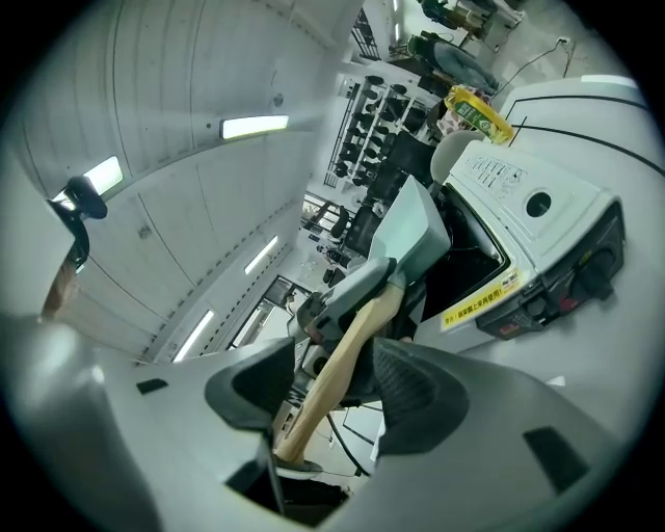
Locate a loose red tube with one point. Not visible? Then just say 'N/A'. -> N/A
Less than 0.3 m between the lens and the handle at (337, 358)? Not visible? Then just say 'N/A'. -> Yes
